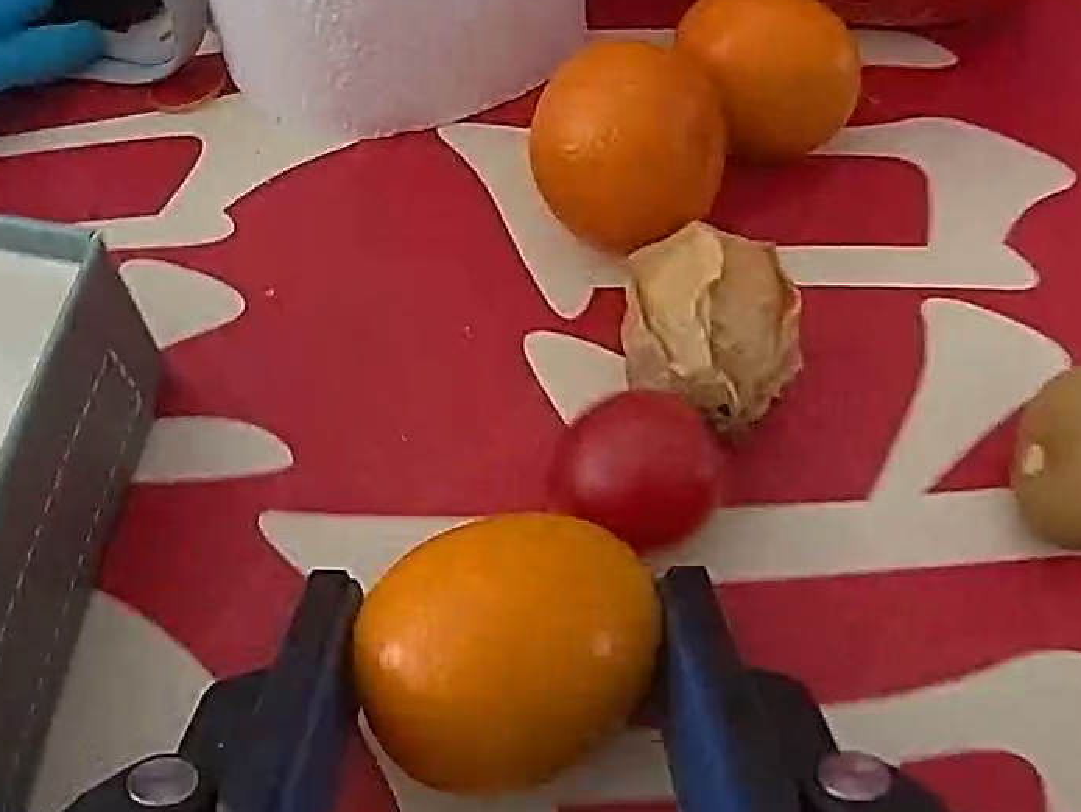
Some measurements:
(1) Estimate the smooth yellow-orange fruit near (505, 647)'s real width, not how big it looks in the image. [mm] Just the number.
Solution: 36
